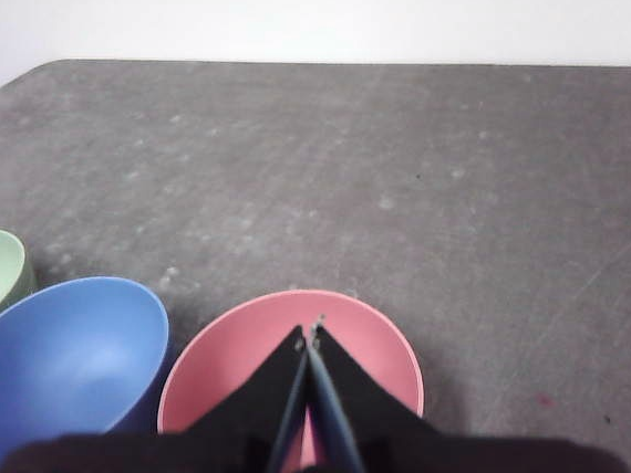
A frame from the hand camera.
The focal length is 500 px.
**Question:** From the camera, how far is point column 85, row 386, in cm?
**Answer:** 38.3 cm

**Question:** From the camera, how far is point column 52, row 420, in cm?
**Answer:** 35.9 cm

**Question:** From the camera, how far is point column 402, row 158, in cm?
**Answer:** 57.0 cm

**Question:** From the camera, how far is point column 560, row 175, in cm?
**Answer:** 50.9 cm

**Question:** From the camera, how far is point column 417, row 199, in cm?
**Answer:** 51.0 cm

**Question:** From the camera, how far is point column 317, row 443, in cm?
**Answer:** 11.2 cm

